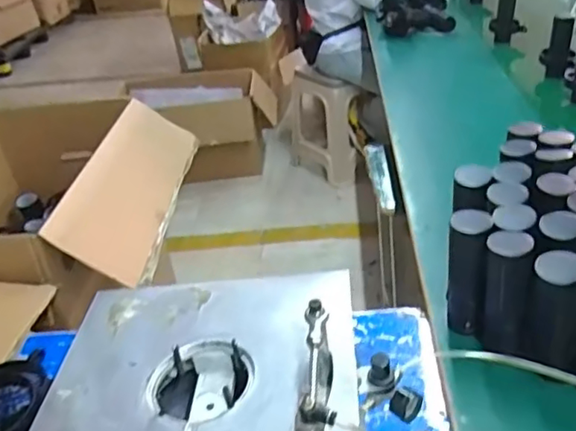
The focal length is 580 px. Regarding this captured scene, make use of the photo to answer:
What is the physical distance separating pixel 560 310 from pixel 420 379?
212 millimetres

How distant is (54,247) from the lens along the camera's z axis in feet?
3.520

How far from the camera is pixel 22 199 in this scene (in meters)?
1.614

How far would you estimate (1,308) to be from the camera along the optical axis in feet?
3.220

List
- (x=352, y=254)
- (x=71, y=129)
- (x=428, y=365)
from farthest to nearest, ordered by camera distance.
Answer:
(x=352, y=254) → (x=71, y=129) → (x=428, y=365)

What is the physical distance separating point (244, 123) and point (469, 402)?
6.642 feet

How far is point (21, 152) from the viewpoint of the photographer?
1597 mm

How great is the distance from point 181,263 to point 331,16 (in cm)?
112.6

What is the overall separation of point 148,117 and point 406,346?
3.119 feet

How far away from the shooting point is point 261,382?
0.574 meters

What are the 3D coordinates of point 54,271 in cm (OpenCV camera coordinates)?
(-40.4, 9.7, 107.5)

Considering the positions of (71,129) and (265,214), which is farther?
(265,214)

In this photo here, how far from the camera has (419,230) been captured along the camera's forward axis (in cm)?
99.1

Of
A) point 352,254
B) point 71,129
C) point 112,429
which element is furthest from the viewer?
point 352,254

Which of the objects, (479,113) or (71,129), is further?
(71,129)

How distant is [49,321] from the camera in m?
1.087

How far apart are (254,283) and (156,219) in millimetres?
610

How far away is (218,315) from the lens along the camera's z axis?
65.7 cm

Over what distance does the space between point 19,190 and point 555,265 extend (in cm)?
142.0

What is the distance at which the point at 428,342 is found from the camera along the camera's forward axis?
792mm

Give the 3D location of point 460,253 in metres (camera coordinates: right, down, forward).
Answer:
(0.220, 0.049, 0.718)

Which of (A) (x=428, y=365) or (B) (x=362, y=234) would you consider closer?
(A) (x=428, y=365)

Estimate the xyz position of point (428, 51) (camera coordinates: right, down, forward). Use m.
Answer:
(0.440, -0.516, 1.773)
